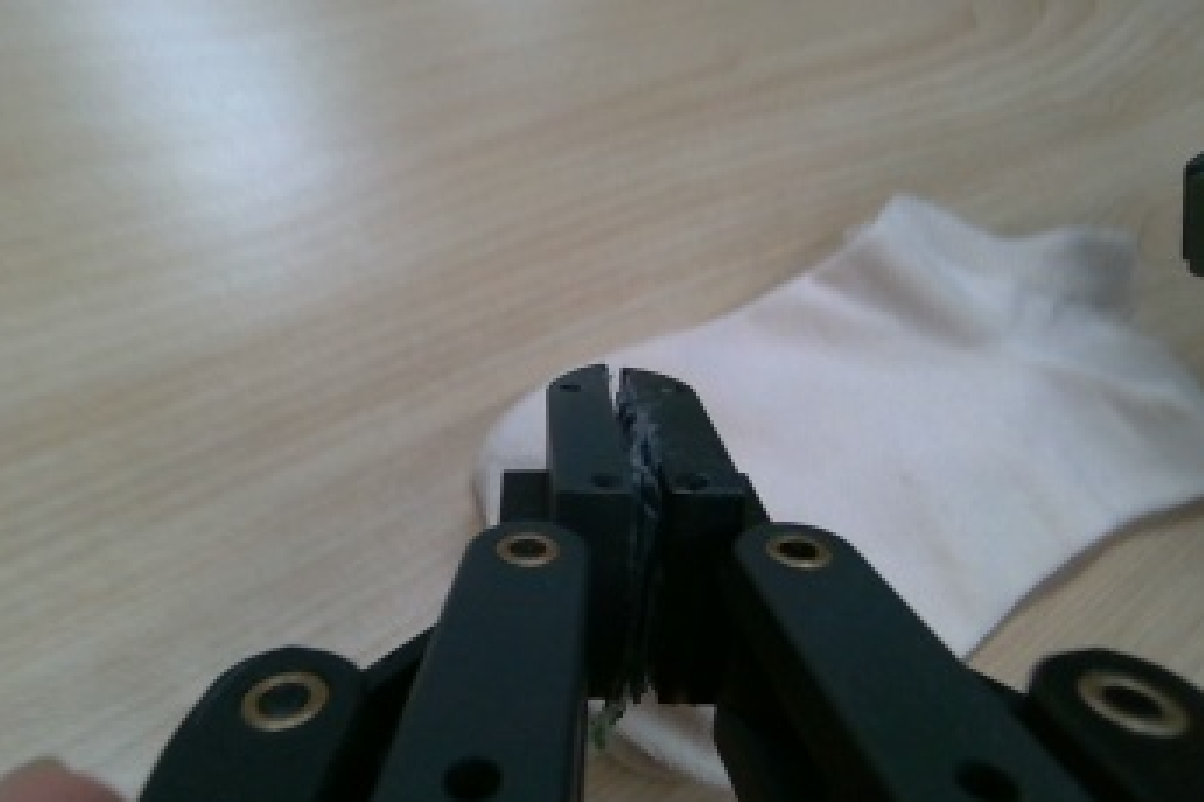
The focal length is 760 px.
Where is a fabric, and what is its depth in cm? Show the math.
Pixel: (957, 418)
Endpoints: (838, 254), (1045, 575)
Apparent size = √((1045 − 838)² + (575 − 254)²) = 382 px
Real size ≈ 8.8 cm
Distance from the camera = focal length × real size / apparent size = 760 × 8.8 / 382 = 17.5 cm
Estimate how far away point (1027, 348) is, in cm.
19.2
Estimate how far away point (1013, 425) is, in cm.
17.6
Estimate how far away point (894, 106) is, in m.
0.260
